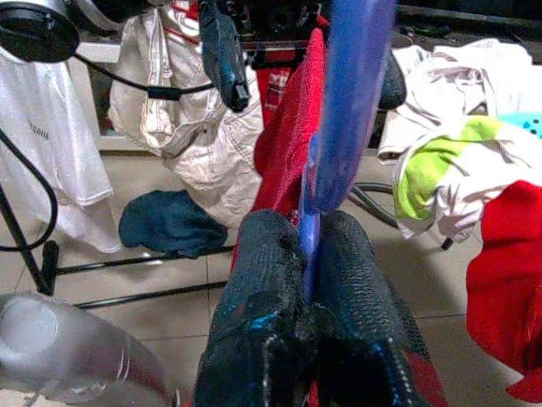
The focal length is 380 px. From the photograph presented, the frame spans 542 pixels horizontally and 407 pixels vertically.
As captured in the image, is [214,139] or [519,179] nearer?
[519,179]

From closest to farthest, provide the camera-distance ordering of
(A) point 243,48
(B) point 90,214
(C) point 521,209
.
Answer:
(A) point 243,48 < (C) point 521,209 < (B) point 90,214

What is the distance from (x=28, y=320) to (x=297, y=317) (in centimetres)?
40.1

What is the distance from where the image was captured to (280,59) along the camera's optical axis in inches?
9.04

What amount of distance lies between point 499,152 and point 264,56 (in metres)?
0.466

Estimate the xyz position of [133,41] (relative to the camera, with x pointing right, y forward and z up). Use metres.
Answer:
(-0.315, 0.858, 0.370)

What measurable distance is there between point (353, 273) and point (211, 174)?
787mm

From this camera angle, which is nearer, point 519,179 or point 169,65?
point 519,179

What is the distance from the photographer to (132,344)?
47.7 cm

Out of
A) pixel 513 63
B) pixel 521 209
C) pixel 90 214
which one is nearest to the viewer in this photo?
pixel 521 209

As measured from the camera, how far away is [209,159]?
32.31 inches

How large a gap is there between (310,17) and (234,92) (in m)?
0.085

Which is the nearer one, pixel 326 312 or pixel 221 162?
pixel 326 312

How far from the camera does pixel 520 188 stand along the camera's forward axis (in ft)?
1.433

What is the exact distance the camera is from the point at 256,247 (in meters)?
0.074

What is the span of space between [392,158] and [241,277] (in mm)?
609

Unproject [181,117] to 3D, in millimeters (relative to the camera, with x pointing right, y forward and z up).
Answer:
(-190, 795, 182)

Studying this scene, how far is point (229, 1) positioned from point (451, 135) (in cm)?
46.9

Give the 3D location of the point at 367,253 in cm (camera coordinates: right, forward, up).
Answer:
(1.9, 7.4, -1.0)

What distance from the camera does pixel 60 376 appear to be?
1.230ft

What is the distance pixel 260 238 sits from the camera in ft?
0.251

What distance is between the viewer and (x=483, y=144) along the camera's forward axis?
1.818 feet

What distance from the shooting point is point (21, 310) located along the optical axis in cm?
36.9
